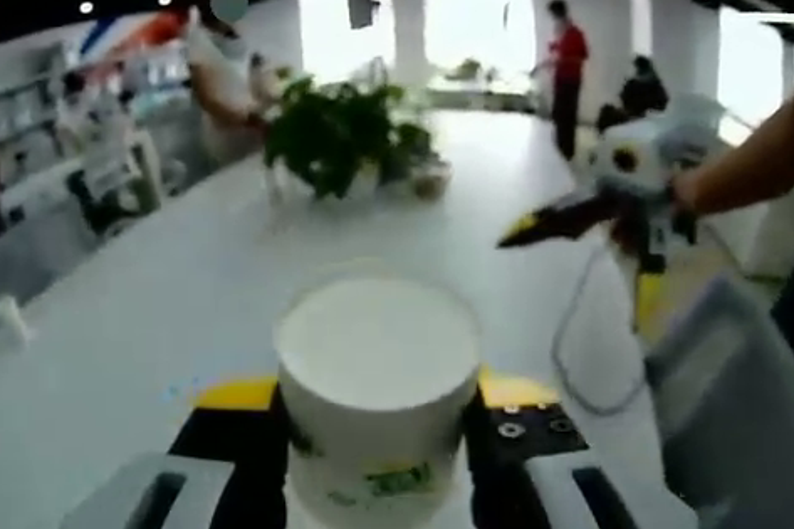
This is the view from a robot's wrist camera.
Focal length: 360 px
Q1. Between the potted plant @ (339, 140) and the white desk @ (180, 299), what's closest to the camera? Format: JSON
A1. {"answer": "white desk"}

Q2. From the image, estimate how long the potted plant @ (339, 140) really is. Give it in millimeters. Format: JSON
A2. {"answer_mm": 381}

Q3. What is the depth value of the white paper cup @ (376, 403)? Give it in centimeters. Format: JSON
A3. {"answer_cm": 7.5}

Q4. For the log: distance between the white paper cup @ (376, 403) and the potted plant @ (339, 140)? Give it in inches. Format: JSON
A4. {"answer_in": 25.5}

